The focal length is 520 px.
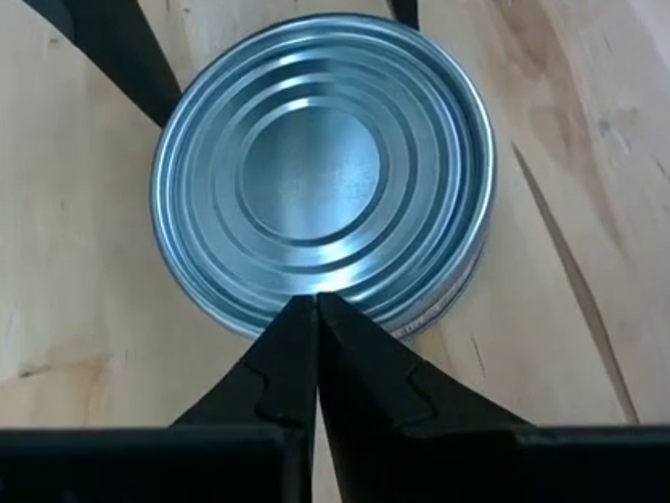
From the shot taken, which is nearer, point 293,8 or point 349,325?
point 349,325

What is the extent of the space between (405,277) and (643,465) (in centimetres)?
7.3

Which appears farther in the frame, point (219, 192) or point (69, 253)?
point (69, 253)

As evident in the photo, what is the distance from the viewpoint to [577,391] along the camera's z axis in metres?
0.131

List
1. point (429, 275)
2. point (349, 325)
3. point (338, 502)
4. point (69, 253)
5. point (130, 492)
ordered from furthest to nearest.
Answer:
1. point (69, 253)
2. point (338, 502)
3. point (429, 275)
4. point (349, 325)
5. point (130, 492)

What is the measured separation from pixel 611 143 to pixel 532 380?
6.5 centimetres

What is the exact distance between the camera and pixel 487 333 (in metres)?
0.137

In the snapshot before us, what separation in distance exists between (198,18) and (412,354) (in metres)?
0.152

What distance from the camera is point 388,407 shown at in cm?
6.4

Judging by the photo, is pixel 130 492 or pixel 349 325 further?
pixel 349 325

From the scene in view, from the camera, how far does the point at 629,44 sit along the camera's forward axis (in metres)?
0.150

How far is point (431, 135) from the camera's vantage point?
11.6cm

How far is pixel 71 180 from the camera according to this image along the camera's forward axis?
0.563 ft

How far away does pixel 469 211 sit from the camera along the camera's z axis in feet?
0.364

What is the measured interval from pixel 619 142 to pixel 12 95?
20.5 cm

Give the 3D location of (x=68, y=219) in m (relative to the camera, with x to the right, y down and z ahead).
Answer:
(-0.090, -0.011, 0.168)

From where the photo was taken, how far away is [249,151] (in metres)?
0.123

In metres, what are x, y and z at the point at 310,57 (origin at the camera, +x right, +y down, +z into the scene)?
(-0.006, -0.046, 0.123)

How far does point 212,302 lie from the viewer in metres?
0.113

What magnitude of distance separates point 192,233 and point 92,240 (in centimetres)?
6.6

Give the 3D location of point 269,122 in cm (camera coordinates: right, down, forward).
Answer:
(-1.6, -3.1, 12.4)

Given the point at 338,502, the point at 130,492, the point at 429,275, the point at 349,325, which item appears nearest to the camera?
the point at 130,492

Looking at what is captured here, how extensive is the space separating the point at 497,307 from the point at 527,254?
16 millimetres
